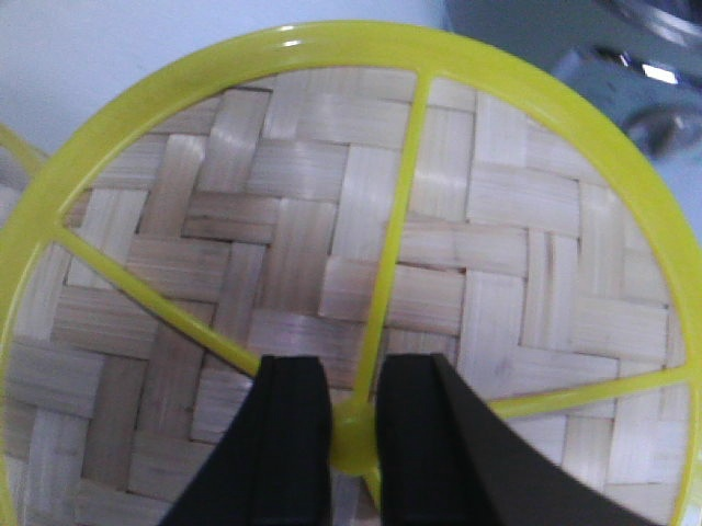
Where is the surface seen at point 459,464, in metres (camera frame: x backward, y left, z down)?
(-0.082, -0.017, 0.032)

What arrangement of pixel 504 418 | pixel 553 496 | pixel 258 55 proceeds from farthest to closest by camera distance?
pixel 258 55
pixel 504 418
pixel 553 496

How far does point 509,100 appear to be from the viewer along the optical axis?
0.526 feet

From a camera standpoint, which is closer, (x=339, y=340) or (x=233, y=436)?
(x=233, y=436)

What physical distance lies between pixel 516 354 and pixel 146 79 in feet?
0.414

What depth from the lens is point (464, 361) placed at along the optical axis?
135 mm

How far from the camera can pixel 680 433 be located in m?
0.141

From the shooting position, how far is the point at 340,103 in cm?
15.6

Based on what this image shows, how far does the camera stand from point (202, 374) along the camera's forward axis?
0.436 feet

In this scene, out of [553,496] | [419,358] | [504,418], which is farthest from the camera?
[504,418]

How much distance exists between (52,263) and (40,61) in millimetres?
291

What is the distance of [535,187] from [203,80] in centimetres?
10.0

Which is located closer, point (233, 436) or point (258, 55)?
point (233, 436)

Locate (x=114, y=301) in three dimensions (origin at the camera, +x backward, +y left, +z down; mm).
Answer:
(-139, 59, 13)

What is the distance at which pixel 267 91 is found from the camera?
157 millimetres

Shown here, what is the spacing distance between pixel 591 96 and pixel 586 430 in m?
0.216

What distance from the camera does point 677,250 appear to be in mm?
153

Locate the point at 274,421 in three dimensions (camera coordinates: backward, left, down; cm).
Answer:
(-9.0, 1.2, 2.8)

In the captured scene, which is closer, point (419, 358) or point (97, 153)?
point (419, 358)

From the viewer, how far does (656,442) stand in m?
0.140

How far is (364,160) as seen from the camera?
14.9 cm

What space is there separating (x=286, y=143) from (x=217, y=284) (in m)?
0.043
